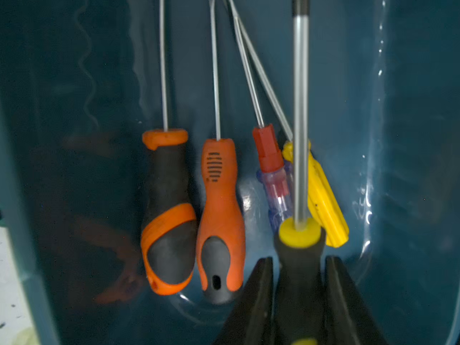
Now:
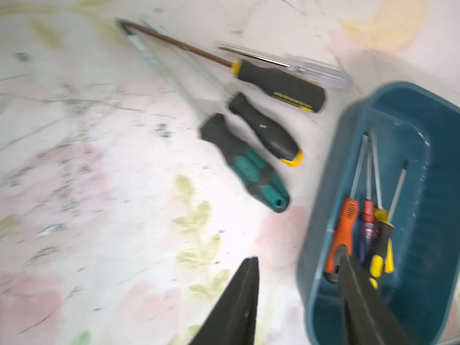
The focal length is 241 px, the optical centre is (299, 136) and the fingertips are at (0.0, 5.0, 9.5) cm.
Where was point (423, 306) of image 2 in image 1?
[416, 293]
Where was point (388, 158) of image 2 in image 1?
[277, 16]
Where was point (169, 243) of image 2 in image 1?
out of view
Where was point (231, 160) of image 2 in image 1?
out of view
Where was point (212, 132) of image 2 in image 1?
out of view
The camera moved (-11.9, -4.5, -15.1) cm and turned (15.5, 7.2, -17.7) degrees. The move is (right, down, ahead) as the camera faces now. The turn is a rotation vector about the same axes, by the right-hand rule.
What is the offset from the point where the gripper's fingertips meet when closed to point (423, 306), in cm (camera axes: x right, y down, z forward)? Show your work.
Same point in image 1: (416, 293)
Lens distortion: small
With the camera's turn undone = (416, 293) rotated by (-15.5, -7.2, 17.7) degrees = (332, 431)
Disparity in y = 431 - 306 = 125 px
Pixels from centre = 431 - 136 = 295 px
Depth = (focal length * move down - pixels from centre * move ahead) / disparity = (241 * (-4.5) - 295 * (-15.1)) / 125 = (-1084.5 - (-4454.5)) / 125 = 3370 / 125 = 27.0 cm
Right of the camera ≈ 13.9 cm
Down from the camera ≈ 17.9 cm
From the fingertips = (right, down, depth) - fingertips = (13.9, 17.9, 27.0) - (0.0, 5.0, 9.5) = (13.9, 12.9, 17.5) cm
Would closing now pinch that exact spot? no
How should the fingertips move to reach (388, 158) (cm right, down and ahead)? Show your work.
Same point in image 1: (277, 16)
Lens distortion: small
With the camera's turn undone = (277, 16) rotated by (-15.5, -7.2, 17.7) degrees = (275, 82)
Disparity in x = 275 - 388 = -113 px
Pixels from centre = 275 - 299 = -24 px
Depth = (focal length * move right - pixels from centre * move ahead) / disparity = (241 * (-11.9) - (-24) * (-15.1)) / (-113) = (-2867.9 - 362.4) / (-113) = -3230.3 / (-113) = 28.6 cm
Right of the camera = (x - centre x) * depth / focal length = (388 - 299) * 28.6 / 241 = 10.6 cm
Down from the camera = (y - centre y) * depth / focal length = (158 - 136) * 28.6 / 241 = 2.6 cm
From the fingertips = (right, down, depth) - fingertips = (10.6, 2.6, 28.6) - (0.0, 5.0, 9.5) = (10.6, -2.4, 19.1) cm
Would closing now pinch that exact spot? no
